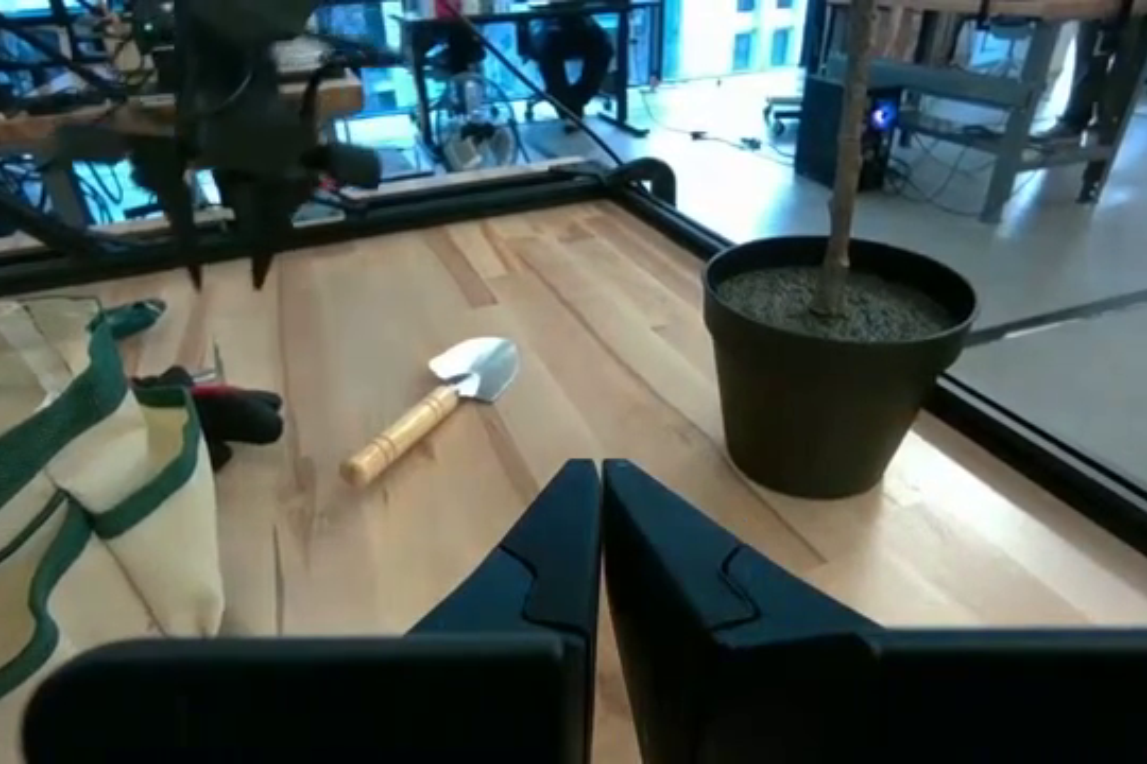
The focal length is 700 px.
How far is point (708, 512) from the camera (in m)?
0.336
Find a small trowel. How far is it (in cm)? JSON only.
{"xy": [474, 368], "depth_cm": 43.1}
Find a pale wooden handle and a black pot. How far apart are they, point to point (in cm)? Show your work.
Pale wooden handle: at (385, 448), depth ≈ 36.0 cm
Black pot: at (825, 395), depth ≈ 29.9 cm
Offset across the image ≈ 20.6 cm
Depth offset = 36.0 − 29.9 = 6.1 cm
Distance = √(offset across the image² + depth offset²) = √(20.6² + 6.1²) = 21.5 cm
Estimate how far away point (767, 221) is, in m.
2.956
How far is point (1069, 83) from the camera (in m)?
3.031
